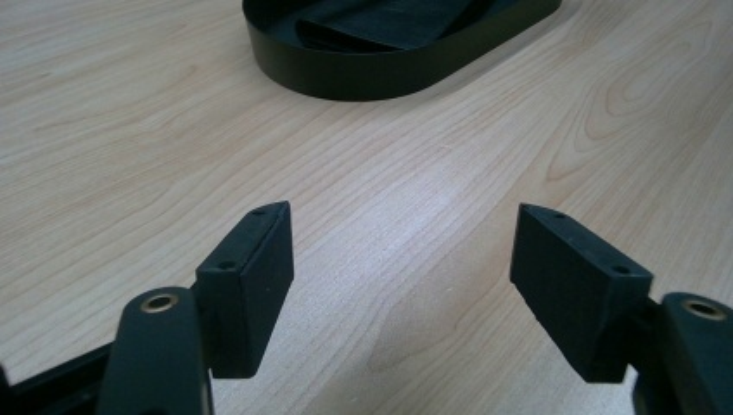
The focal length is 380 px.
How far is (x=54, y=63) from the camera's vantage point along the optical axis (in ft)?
0.843

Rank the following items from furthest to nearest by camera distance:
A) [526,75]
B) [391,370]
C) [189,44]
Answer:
[189,44]
[526,75]
[391,370]

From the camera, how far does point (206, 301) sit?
69 mm

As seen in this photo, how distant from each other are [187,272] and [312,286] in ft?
0.172

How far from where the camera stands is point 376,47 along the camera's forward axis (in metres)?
0.234

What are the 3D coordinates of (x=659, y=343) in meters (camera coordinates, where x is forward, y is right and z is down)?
(0.061, 0.048, 0.022)

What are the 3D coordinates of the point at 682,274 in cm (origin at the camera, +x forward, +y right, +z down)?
(15.5, 13.1, 2.8)

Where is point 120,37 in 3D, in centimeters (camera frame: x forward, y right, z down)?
(28.1, -18.6, -12.9)

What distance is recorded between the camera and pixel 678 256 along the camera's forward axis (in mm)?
160

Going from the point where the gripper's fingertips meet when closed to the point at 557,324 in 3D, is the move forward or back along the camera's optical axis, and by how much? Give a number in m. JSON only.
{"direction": "back", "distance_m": 0.031}

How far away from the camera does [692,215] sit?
0.573 ft

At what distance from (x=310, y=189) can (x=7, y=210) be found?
5.59 inches

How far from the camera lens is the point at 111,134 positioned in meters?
0.210

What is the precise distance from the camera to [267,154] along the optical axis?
0.200 m

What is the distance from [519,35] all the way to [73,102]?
309 millimetres

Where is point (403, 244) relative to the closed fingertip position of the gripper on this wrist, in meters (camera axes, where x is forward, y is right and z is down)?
(0.051, 0.006, 0.009)

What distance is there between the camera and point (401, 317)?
0.469 ft

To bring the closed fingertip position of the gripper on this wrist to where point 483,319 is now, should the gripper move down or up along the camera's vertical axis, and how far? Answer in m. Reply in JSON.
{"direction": "down", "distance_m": 0.035}

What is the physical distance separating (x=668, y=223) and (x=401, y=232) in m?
0.123

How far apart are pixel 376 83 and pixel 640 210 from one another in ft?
0.497

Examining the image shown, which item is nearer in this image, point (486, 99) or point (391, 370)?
point (391, 370)

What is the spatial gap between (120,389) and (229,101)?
0.686ft

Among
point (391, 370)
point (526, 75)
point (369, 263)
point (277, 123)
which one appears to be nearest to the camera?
point (391, 370)

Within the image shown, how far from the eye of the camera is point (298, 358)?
0.133 meters

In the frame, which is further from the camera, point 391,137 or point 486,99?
point 486,99

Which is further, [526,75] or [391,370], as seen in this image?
[526,75]

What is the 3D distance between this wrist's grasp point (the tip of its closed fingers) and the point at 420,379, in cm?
5.5
